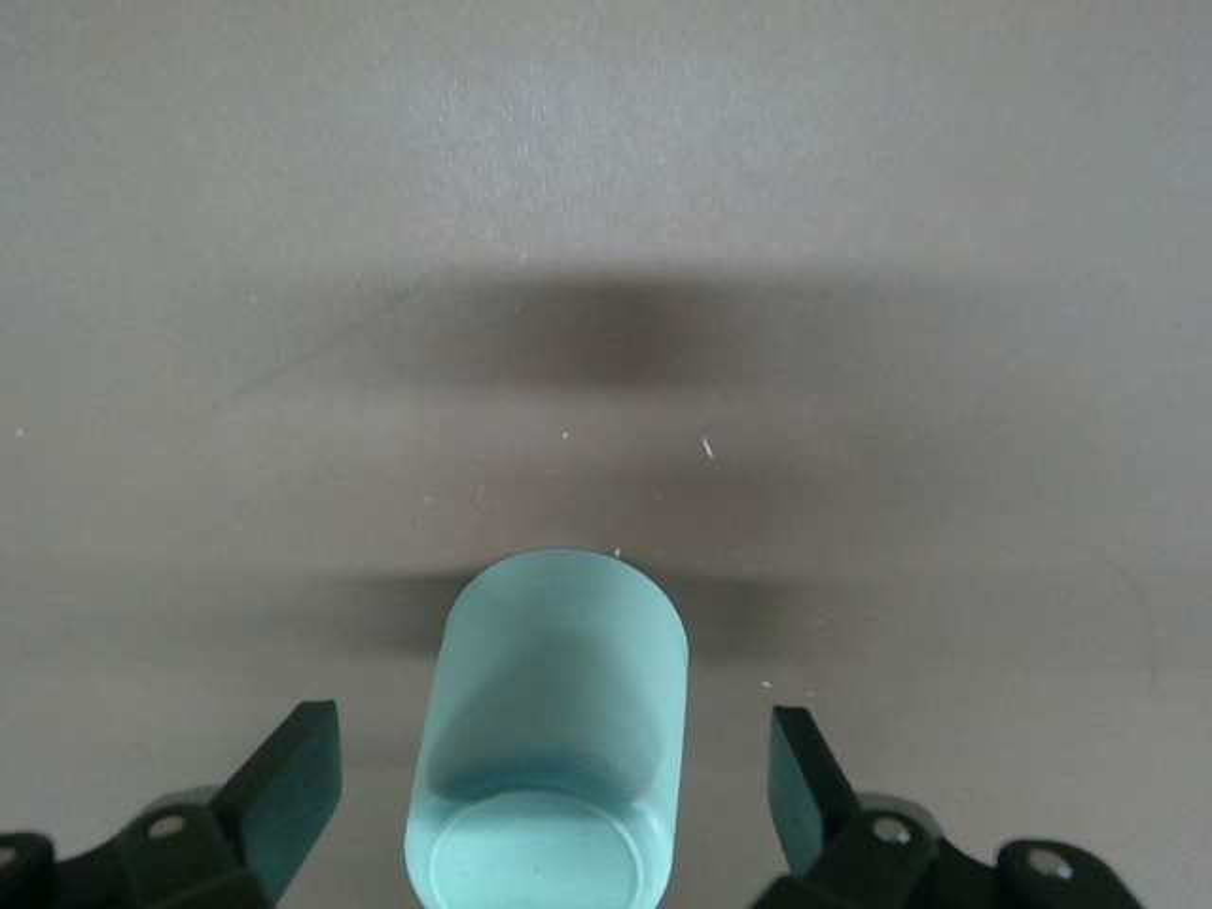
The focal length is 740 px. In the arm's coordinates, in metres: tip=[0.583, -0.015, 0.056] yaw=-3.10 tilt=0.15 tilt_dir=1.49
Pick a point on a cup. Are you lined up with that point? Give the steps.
Cup: pixel (550, 760)
Where the gripper would land: (562, 724)
Error right in the image ≈ -0.002 m
Error up in the image ≈ 0.005 m (measured in the arm's xy plane; from this camera angle, the point appears below the landing spot)
Image right, in the arm's axes = (cos(yaw), sin(yaw)) = (cos(-3.10), sin(-3.10)) = (-0.999, -0.042)
Image up, in the arm's axes = (-sin(yaw), cos(yaw)) = (0.042, -0.999)
Move = error right × image right + error up × image up = -0.002 × (-0.999, -0.042) + 0.005 × (0.042, -0.999) = (0.002, -0.005) m
Target = tip + move = (0.583, -0.015) + (0.002, -0.005) = (0.585, -0.020) m
Length of the move = √(0.002² + (-0.005)²) = 0.005 m
Lined up (within 0.02 m)? 0.005 < 0.02, so yes
